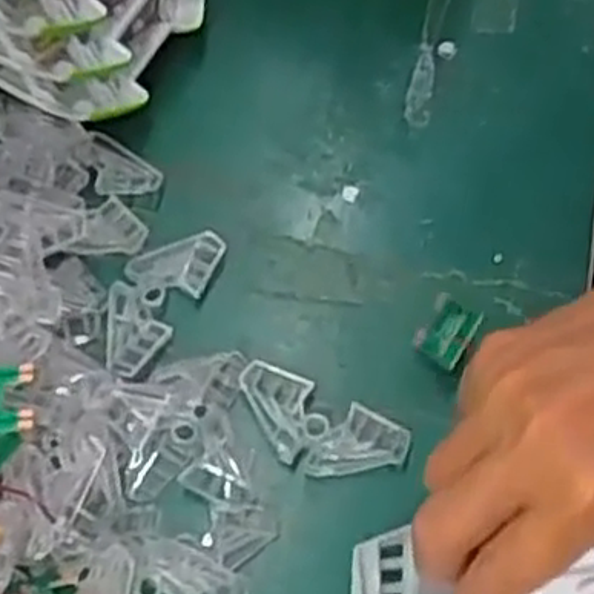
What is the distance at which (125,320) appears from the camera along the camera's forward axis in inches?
16.01

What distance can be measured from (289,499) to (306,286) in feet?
0.28

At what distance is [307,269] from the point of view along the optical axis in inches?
16.48

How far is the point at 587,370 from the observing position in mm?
309

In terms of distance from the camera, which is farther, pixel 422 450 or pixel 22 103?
pixel 22 103

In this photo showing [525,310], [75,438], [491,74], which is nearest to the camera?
[75,438]

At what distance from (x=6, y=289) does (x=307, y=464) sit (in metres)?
0.13

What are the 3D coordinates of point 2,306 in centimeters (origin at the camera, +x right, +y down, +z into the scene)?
(-11.0, 0.3, 38.6)

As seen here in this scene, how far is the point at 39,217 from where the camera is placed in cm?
40.4

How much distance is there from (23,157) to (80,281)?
0.186 ft

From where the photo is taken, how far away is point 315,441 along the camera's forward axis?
0.38 meters

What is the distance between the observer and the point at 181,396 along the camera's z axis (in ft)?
1.28

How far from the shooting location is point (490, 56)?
0.46 m

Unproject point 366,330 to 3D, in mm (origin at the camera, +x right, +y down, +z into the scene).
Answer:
(28, 13, 407)

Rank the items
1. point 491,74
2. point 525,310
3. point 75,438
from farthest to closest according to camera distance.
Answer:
point 491,74
point 525,310
point 75,438

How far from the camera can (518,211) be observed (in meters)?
0.42

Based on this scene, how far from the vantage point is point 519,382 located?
1.002ft

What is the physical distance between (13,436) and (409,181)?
0.19 meters

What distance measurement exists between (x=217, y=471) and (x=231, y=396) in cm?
3.0

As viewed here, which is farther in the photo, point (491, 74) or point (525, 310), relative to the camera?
point (491, 74)

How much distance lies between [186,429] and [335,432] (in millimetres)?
55

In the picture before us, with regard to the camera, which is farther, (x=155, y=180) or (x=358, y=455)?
(x=155, y=180)

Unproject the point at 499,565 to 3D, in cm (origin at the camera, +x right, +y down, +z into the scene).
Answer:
(6.3, 8.3, 31.4)
